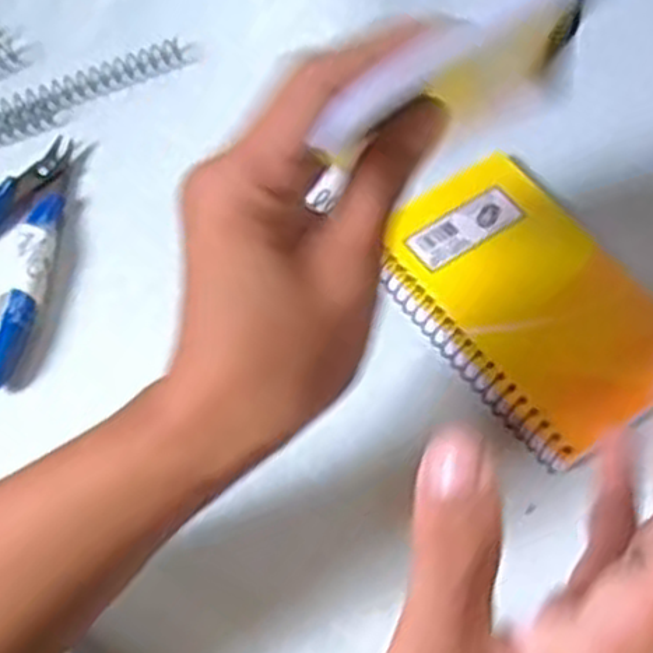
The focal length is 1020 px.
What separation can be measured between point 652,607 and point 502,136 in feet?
0.971

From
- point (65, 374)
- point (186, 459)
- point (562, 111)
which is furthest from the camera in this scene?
point (562, 111)

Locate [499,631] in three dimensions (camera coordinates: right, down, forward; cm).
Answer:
(3.8, 6.7, 22.3)

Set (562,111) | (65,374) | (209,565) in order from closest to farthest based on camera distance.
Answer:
(209,565) → (65,374) → (562,111)

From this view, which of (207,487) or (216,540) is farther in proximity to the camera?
(216,540)

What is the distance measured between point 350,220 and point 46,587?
5.36 inches

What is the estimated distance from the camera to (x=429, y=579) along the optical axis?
0.725ft

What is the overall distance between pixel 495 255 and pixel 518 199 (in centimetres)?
3.2

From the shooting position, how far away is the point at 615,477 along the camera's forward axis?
0.915 ft

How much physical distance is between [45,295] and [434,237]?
16.6cm

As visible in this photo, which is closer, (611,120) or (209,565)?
(209,565)

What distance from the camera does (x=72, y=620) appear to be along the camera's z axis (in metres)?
0.300

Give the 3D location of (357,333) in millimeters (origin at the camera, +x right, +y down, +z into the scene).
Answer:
(9, 2, 287)

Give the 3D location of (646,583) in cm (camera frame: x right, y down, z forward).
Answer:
(6.6, 5.3, 21.2)

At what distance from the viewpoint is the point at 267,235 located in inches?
10.85

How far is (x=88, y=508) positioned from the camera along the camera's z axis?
28.8cm

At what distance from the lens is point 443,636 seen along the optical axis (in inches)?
8.45

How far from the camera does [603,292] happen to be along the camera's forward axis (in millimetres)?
416

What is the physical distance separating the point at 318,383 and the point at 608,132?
0.251m

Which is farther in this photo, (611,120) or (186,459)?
(611,120)

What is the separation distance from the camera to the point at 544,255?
0.428 meters

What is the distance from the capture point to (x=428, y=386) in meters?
0.401

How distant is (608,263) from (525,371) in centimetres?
6.3
